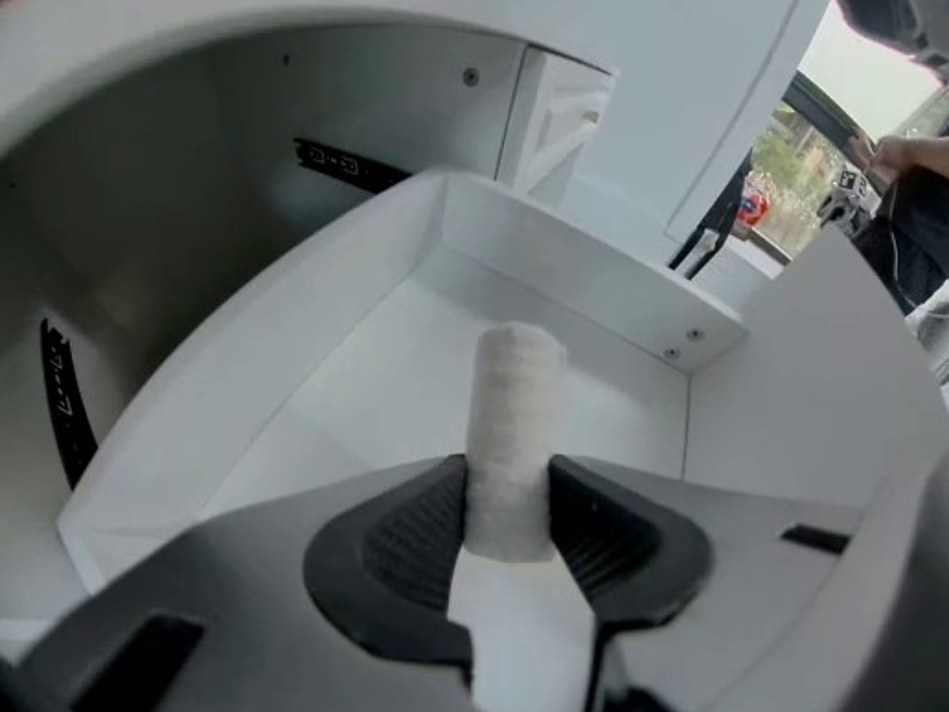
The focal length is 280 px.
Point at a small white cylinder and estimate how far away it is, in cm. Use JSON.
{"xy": [515, 401], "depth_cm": 10.6}
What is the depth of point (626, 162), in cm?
86.8
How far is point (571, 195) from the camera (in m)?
1.046
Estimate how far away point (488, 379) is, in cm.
11.1
